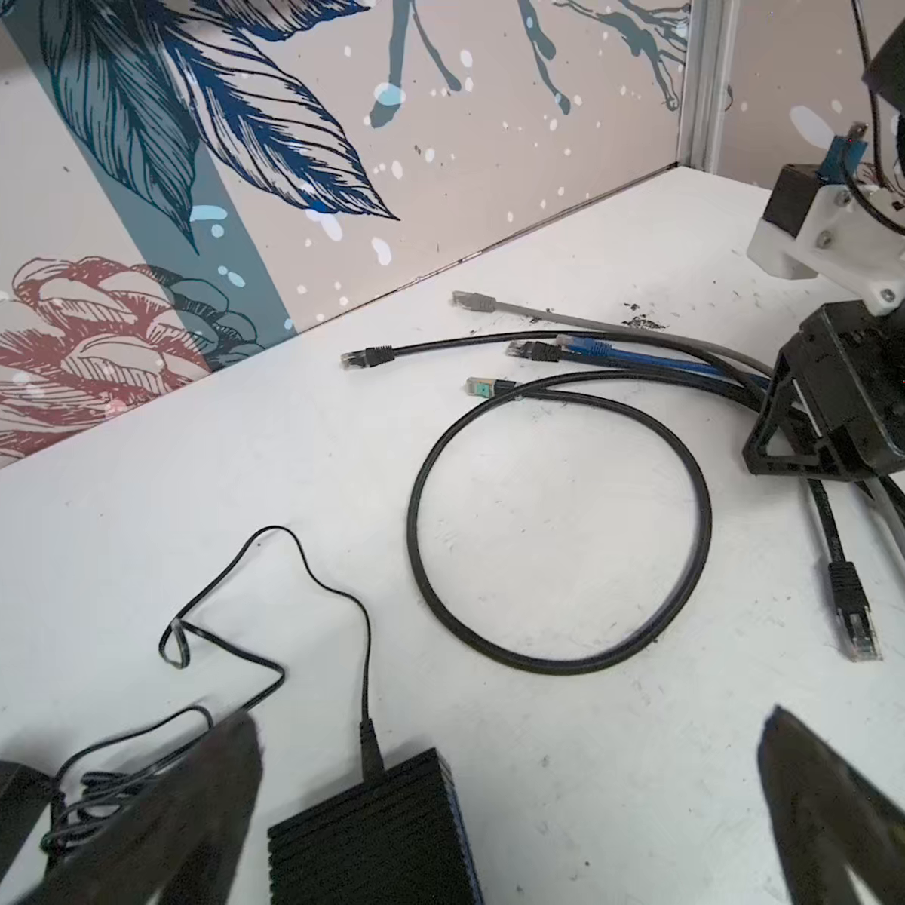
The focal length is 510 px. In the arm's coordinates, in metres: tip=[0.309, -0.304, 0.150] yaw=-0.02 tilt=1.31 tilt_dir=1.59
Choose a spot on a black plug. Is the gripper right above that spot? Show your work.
Black plug: at (853, 619)
Spot straight below the gripper: (544, 888)
Offset right in the image ~ 0.145 m
Offset up in the image ~ 0.082 m
Image right, in the arm's axes = (cos(yaw), sin(yaw)) = (cos(-0.02), sin(-0.02)) = (1.000, -0.020)
Image up, in the arm's axes = (-sin(yaw), cos(yaw)) = (0.020, 1.000)
Move = offset right * image right + offset up * image up = 0.145 * (1.000, -0.020) + 0.082 * (0.020, 1.000) = (0.147, 0.079) m
Goal = tip + move = (0.309, -0.304) + (0.147, 0.079) = (0.456, -0.225) m
Distance to move = sqrt(0.147**2 + 0.079**2) = 0.167 m
Lined up (within 0.02 m)? 0.167 >= 0.02, so no
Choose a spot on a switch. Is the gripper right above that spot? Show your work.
Switch: at (366, 830)
Spot straight below the gripper: (544, 888)
Offset right in the image ~ -0.061 m
Offset up in the image ~ 0.013 m
Image right, in the arm's axes = (cos(yaw), sin(yaw)) = (cos(-0.02), sin(-0.02)) = (1.000, -0.020)
Image up, in the arm's axes = (-sin(yaw), cos(yaw)) = (0.020, 1.000)
Move = offset right * image right + offset up * image up = -0.061 * (1.000, -0.020) + 0.013 * (0.020, 1.000) = (-0.061, 0.014) m
Goal = tip + move = (0.309, -0.304) + (-0.061, 0.014) = (0.248, -0.290) m
Distance to move = sqrt((-0.061)**2 + 0.014**2) = 0.063 m
Lined up (within 0.02 m)? 0.063 >= 0.02, so no
